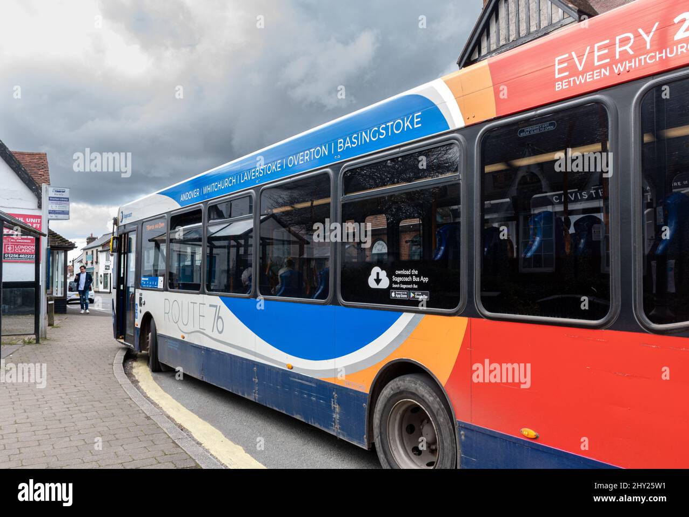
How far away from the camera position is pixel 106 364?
970 cm

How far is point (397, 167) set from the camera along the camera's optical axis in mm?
4252

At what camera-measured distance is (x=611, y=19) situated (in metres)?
2.90

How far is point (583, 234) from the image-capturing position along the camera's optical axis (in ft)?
9.77

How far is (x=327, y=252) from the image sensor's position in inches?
195

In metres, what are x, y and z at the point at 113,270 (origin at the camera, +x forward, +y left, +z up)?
(11.45, 4.96, -0.25)

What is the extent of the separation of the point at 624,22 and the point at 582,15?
17475 millimetres

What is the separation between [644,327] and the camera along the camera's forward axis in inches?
105

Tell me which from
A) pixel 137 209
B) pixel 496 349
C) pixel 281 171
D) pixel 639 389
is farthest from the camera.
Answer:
pixel 137 209

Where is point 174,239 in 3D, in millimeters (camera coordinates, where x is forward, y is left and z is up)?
(8347, 2666, 301)

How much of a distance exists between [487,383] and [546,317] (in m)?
0.60

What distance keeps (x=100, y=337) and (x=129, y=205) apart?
17.1 ft

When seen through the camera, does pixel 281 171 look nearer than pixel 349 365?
No

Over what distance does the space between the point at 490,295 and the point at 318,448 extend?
106 inches

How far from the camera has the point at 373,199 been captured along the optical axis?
14.7 feet

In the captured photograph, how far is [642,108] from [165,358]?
7.83 meters

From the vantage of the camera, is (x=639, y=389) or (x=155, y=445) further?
(x=155, y=445)

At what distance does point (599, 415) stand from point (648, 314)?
59 cm

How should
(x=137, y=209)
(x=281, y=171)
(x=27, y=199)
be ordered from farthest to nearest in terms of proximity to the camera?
(x=27, y=199) → (x=137, y=209) → (x=281, y=171)

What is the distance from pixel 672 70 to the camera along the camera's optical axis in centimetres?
263

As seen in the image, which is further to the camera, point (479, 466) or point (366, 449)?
point (366, 449)

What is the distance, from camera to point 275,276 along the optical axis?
578 cm

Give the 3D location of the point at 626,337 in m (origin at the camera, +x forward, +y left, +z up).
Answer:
(2.73, -1.43, -0.40)
